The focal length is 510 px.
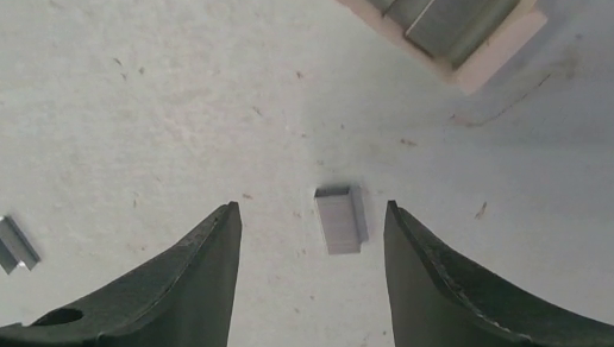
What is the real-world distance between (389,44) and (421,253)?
0.248 feet

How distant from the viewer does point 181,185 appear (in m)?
0.195

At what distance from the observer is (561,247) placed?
0.597 ft

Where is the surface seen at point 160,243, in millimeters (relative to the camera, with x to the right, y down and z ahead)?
(-60, 28, 212)

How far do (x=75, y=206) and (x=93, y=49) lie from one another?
0.070 m

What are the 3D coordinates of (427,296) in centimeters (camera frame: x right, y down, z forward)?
(2.1, 2.1, 9.0)

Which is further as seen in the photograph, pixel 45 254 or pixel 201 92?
pixel 45 254

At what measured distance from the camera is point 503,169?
0.169 meters

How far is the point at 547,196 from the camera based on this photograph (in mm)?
172

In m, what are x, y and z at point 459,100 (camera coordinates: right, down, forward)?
(0.048, -0.023, 0.159)

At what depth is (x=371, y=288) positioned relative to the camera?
20.7cm

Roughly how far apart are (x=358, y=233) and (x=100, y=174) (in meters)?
0.101

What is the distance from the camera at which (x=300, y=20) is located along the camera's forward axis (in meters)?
0.154

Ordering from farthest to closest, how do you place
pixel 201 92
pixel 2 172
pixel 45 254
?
pixel 45 254 > pixel 2 172 > pixel 201 92

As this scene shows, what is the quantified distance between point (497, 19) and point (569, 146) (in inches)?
1.93

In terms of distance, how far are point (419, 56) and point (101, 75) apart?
10.6 cm

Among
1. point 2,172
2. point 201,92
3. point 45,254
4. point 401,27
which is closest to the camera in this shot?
point 401,27

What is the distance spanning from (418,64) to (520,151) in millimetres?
45

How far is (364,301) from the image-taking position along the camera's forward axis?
0.211 metres

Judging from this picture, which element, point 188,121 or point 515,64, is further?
point 188,121

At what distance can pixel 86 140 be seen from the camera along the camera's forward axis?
7.50 inches

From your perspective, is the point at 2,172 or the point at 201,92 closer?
the point at 201,92

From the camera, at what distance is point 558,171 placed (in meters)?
0.167
